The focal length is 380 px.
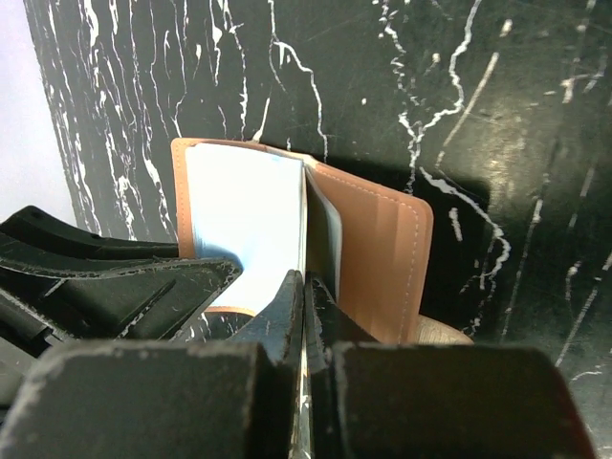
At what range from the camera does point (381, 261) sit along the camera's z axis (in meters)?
0.14

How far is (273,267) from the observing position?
7.70 inches

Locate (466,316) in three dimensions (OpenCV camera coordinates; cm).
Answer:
(5.4, 2.9, 12.9)

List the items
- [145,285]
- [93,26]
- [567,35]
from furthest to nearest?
[93,26], [145,285], [567,35]

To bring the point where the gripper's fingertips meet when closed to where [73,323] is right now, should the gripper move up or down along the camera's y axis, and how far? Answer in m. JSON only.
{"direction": "down", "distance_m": 0.025}

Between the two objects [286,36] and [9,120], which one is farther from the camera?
[9,120]

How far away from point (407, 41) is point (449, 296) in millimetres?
86

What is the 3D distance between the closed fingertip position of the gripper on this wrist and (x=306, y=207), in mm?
36

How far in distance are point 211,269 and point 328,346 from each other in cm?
13.8

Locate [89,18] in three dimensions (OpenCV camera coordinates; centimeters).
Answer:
(-18.4, -17.9, 30.8)

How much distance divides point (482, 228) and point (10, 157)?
0.61 m

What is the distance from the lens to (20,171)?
0.52 metres

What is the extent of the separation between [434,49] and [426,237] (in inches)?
2.29

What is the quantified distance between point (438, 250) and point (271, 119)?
3.85 inches

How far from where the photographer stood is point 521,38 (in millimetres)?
96

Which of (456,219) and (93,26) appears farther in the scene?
(93,26)

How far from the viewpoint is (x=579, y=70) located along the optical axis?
0.09 metres

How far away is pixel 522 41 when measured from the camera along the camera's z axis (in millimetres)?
96

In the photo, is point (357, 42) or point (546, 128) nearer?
point (546, 128)

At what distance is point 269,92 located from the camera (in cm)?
17.2

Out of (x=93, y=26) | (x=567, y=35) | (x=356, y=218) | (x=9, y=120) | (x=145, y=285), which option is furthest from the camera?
(x=9, y=120)

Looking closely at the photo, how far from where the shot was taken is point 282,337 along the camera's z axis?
0.08 meters

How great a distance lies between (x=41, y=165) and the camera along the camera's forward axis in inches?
20.79

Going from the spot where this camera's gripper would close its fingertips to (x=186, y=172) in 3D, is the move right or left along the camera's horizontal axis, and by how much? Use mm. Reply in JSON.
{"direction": "left", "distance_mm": 64}

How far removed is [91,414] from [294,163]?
0.14m

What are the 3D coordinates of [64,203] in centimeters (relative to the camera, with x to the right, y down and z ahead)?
(-37.0, -4.6, 56.0)

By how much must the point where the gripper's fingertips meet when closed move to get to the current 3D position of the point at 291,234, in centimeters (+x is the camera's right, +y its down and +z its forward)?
(-0.7, -1.9, 3.2)
